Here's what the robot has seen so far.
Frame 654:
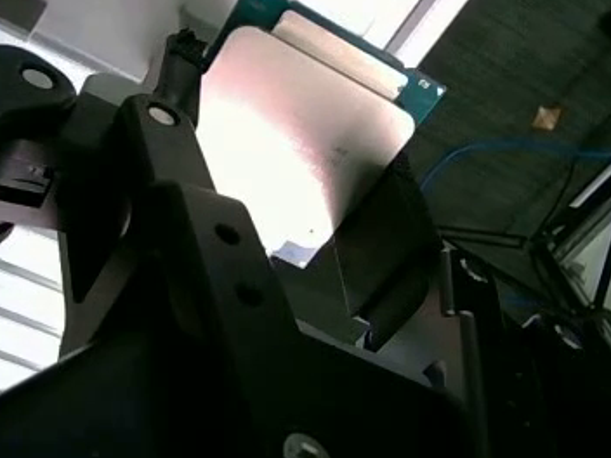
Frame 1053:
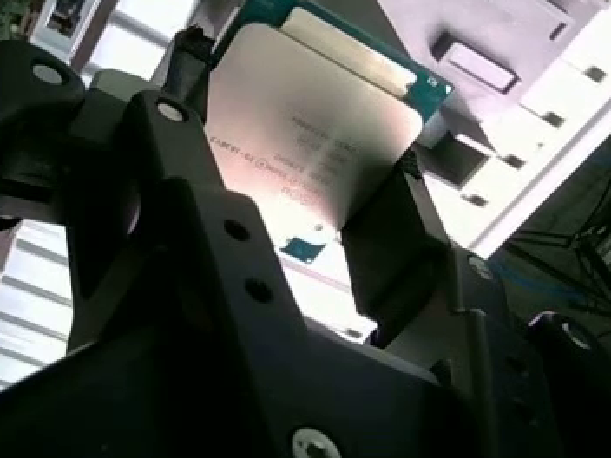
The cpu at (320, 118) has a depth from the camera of 149 mm.
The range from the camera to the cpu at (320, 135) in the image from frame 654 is 152 mm.
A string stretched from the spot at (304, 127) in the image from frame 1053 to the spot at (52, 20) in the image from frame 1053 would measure 136 mm.
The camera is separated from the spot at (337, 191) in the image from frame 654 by 157 mm.
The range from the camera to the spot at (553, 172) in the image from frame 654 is 1444 mm.
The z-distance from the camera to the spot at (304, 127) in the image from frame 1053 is 149 mm.
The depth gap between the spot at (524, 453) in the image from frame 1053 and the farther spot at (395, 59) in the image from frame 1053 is 69 mm.
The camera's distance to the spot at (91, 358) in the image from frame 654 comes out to 74 mm.
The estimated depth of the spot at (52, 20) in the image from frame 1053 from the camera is 235 mm.
